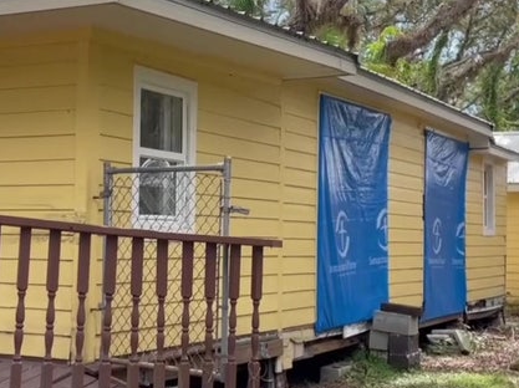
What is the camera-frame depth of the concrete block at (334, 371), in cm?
826.6
